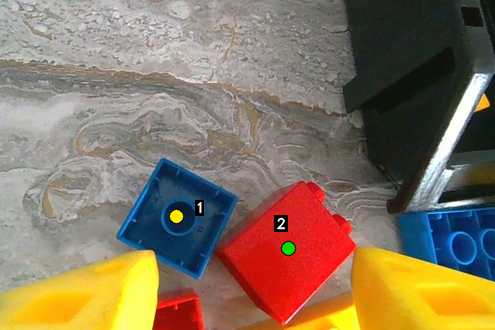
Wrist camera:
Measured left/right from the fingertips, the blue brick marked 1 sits 1.1 inches to the left.
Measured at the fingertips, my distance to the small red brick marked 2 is 1.4 inches.
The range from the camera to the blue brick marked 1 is 5.3 inches.
